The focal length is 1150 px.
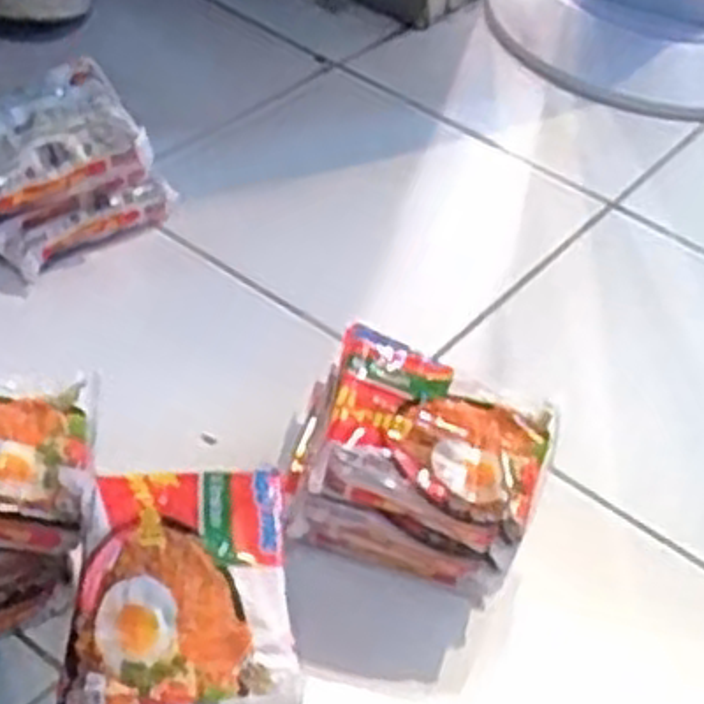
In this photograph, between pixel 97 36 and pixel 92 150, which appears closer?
pixel 92 150

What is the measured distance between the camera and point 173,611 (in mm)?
508

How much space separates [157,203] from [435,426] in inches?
13.61

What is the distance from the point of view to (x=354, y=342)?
634 mm

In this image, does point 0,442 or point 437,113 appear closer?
point 0,442

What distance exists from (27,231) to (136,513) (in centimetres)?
31.0

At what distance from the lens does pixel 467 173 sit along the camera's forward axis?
1.012 m

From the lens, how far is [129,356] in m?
0.781

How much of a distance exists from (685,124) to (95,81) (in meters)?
0.545

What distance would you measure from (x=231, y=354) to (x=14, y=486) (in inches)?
9.30

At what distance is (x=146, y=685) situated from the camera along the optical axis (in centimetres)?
49.3

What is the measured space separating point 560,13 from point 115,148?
565 millimetres

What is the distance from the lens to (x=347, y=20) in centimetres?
114.2

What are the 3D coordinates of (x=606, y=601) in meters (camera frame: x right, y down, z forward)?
(0.144, 0.141, 0.649)

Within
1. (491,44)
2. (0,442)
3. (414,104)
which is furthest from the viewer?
(491,44)

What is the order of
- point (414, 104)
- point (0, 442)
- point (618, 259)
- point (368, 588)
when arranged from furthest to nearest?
point (414, 104)
point (618, 259)
point (368, 588)
point (0, 442)

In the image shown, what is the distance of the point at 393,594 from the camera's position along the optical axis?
25.30 inches

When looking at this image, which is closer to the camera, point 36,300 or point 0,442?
point 0,442

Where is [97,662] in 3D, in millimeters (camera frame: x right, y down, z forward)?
(-109, 134, 499)

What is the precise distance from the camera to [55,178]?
77.5 cm

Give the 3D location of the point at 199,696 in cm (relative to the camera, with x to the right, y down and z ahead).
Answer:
(-6.4, 14.5, 48.8)

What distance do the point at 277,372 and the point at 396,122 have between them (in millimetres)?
381

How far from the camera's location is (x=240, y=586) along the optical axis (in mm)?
521
